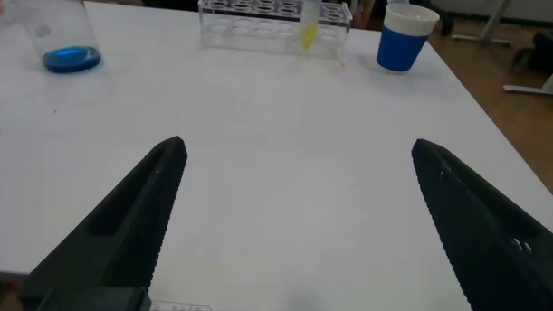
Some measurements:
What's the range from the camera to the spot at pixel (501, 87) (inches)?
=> About 80.9in.
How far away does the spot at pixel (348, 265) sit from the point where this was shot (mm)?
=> About 235mm.
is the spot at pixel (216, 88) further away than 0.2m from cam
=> Yes.
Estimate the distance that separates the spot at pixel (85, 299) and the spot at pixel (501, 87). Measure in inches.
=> About 103.4in.
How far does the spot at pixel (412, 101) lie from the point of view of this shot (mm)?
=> About 429mm.
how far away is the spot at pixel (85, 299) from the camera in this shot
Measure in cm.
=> About 6.5cm.
